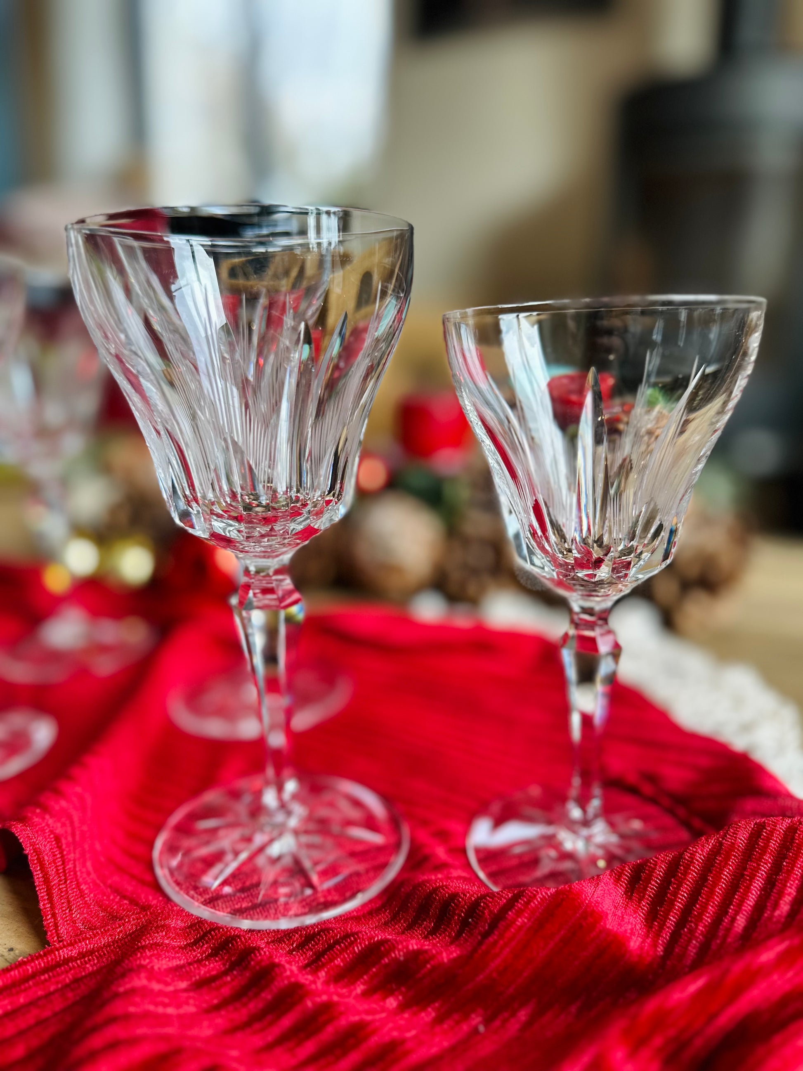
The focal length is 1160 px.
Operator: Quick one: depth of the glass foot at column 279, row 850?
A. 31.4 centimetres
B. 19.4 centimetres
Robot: A
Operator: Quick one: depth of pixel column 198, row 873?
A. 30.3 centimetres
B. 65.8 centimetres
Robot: A
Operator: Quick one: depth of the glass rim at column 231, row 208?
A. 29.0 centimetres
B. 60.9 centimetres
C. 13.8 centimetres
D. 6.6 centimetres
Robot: A
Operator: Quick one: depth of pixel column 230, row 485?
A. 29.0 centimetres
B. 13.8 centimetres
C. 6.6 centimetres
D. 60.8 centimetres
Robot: A
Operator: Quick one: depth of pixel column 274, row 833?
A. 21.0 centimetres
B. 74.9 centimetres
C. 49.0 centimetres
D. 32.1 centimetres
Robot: D
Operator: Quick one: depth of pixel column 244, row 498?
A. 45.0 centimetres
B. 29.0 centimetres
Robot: B
